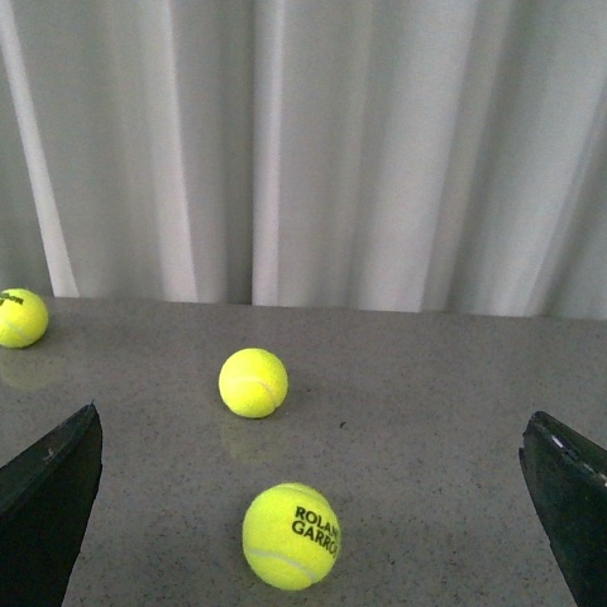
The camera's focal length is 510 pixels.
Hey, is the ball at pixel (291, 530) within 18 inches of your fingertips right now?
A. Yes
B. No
A
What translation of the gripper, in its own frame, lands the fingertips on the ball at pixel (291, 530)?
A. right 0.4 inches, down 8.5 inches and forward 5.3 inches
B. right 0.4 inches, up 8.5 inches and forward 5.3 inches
A
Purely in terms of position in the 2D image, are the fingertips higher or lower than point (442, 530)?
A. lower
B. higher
B
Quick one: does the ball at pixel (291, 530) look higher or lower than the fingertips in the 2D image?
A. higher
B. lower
B
